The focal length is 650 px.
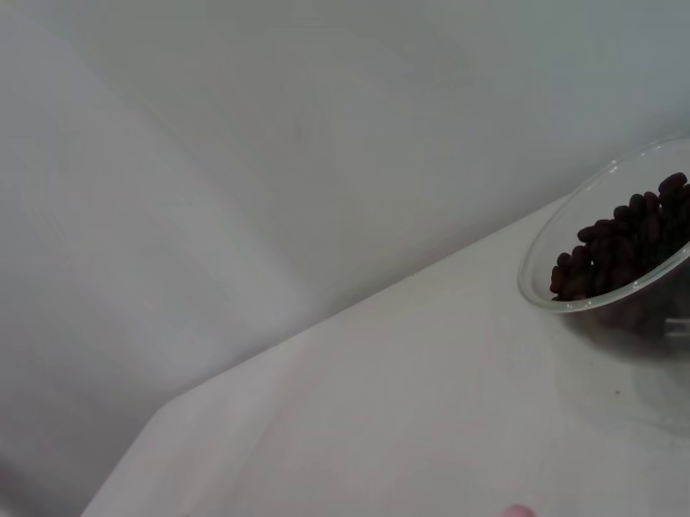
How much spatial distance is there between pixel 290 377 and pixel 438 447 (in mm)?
269

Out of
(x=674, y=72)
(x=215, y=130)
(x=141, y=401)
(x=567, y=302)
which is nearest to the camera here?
(x=567, y=302)

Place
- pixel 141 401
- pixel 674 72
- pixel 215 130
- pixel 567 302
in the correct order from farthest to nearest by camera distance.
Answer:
pixel 141 401
pixel 215 130
pixel 674 72
pixel 567 302

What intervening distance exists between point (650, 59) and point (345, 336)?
31.5cm

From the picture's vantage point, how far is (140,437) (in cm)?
86.1

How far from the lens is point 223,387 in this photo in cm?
74.0

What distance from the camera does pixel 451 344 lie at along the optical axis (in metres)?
0.42

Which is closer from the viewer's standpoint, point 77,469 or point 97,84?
point 97,84

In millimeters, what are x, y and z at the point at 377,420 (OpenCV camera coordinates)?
(16, 103, 420)

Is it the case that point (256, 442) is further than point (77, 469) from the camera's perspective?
No

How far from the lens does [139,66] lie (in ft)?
1.73

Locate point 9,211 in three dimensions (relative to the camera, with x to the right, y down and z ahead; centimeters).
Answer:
(-36.5, -5.2, 70.1)

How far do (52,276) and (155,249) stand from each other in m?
0.17

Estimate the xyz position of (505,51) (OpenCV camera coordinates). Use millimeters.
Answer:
(98, -135, 423)

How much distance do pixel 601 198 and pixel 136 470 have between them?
0.67 meters

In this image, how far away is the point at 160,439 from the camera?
784 mm

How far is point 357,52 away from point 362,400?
0.798 feet

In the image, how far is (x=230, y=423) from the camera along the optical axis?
2.073 ft

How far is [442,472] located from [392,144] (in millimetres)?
256

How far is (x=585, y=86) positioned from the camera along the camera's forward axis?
422 mm

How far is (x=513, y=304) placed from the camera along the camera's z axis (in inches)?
15.65

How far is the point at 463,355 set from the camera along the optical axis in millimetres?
398
